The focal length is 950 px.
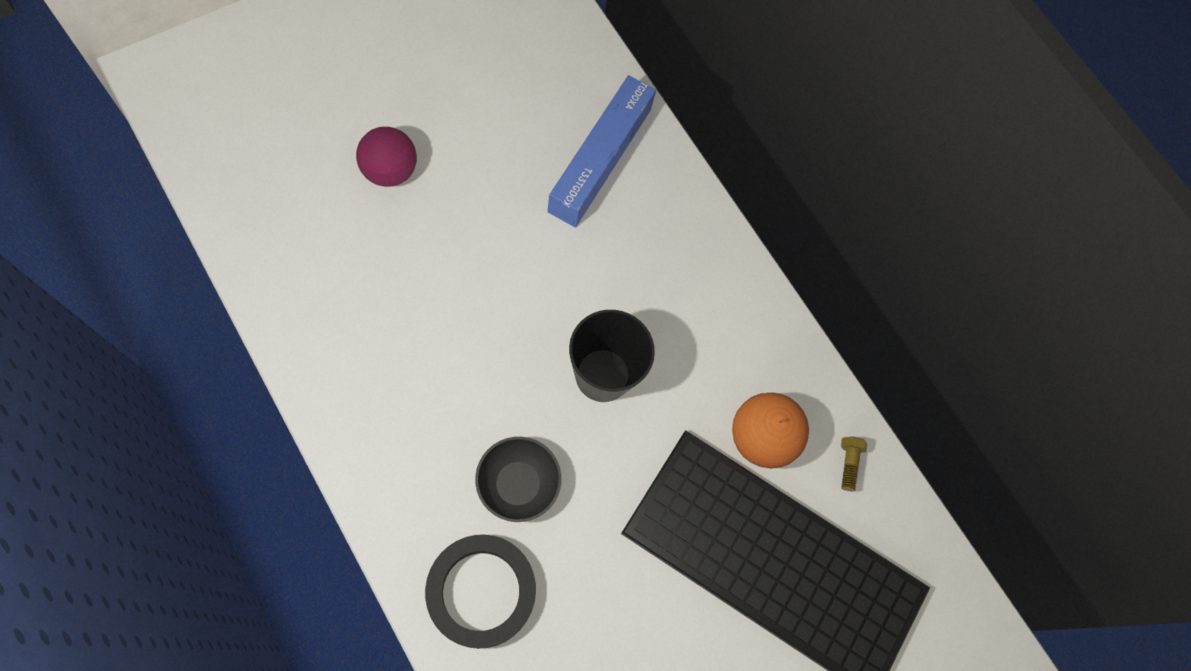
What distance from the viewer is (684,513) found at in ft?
3.24

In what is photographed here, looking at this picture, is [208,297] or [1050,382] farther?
[208,297]

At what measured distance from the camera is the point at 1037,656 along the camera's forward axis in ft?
3.26

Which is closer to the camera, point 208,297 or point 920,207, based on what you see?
point 920,207

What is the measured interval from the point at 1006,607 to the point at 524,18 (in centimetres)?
87.6

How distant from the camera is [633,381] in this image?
99.7 cm

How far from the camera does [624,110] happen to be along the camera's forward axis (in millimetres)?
1103

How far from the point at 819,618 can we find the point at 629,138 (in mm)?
571

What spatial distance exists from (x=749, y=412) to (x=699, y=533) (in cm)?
13.5

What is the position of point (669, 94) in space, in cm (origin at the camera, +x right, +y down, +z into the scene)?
(12.5, -40.4, 159.9)

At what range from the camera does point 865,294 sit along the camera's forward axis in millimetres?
1354

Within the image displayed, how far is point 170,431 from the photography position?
183.8 centimetres

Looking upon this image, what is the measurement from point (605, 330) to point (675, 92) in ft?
2.31

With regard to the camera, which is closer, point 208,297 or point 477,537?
point 477,537

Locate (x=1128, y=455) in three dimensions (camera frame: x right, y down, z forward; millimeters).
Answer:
(577, 129, 1033)

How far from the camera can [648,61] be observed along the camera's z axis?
161.1cm

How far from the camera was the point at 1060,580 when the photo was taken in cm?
126.7
